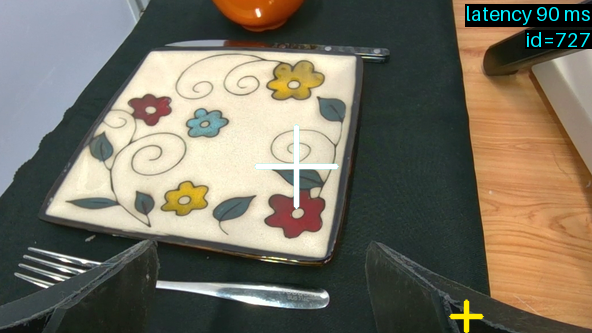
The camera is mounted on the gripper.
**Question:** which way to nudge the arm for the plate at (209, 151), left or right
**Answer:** left

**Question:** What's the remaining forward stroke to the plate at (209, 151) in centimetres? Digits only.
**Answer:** 13.9

